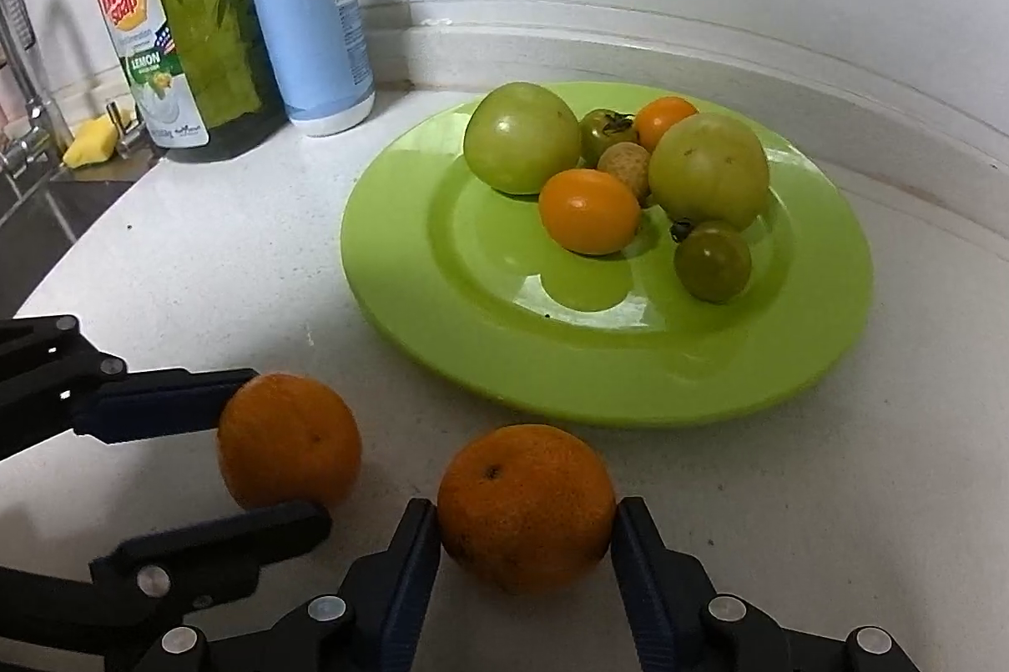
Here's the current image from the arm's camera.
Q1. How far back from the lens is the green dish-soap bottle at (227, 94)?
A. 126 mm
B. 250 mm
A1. B. 250 mm

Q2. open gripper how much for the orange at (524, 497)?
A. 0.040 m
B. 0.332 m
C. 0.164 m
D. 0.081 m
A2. A. 0.040 m

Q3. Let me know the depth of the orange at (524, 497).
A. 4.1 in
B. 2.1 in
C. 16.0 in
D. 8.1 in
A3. A. 4.1 in

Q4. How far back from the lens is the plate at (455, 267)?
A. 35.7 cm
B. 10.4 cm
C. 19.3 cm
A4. C. 19.3 cm

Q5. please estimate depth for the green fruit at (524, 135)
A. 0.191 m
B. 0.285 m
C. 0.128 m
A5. A. 0.191 m

